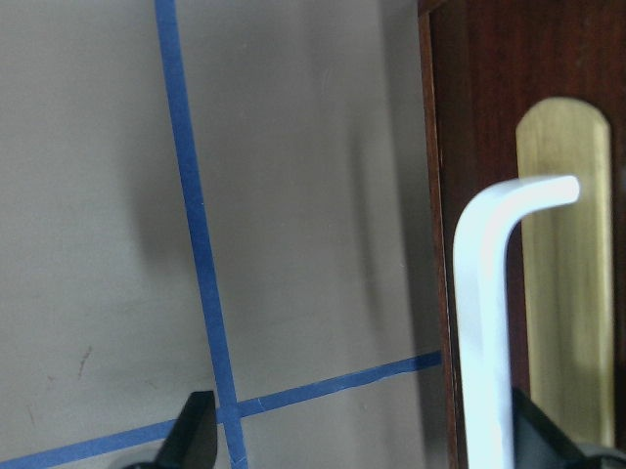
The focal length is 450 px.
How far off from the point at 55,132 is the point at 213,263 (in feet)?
0.337

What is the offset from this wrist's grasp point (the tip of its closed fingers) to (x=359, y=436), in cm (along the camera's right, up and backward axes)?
(1.6, -7.4, -13.9)

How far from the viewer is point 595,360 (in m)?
0.139

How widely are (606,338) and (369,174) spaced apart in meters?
0.165

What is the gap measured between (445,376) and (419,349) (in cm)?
2.7

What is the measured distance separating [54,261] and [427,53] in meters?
0.235

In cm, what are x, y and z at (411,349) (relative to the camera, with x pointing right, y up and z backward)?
(6.4, -7.5, -30.2)

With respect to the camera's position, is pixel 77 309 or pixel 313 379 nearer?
pixel 77 309

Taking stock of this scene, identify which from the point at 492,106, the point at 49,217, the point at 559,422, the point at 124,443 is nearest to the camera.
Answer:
the point at 559,422

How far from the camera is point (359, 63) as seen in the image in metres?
0.266

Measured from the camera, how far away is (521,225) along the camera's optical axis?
6.26 inches

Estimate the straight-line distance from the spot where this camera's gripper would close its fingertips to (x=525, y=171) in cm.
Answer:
10.5

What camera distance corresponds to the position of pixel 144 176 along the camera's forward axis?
23.9 cm

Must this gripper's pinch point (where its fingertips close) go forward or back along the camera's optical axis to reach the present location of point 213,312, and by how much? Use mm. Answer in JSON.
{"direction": "forward", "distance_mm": 99}

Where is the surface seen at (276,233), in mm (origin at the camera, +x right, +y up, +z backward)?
(-23, 2, -264)

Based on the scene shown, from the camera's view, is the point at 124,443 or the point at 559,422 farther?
the point at 124,443

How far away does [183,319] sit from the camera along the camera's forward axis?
255 mm

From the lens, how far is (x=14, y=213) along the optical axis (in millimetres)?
223

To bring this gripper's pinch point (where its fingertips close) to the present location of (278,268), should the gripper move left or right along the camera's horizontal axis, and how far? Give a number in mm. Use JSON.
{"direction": "left", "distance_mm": 34}

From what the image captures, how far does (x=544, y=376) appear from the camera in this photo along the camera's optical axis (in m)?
0.154

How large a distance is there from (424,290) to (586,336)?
0.520ft

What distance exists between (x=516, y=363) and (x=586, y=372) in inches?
1.04

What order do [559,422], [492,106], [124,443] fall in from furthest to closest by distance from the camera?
1. [124,443]
2. [492,106]
3. [559,422]

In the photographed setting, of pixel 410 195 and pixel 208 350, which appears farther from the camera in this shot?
pixel 410 195

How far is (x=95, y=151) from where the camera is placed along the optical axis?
230 millimetres

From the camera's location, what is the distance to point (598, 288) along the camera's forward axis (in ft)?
0.454

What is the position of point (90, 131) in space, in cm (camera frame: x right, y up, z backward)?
(-11.4, 5.3, -22.9)
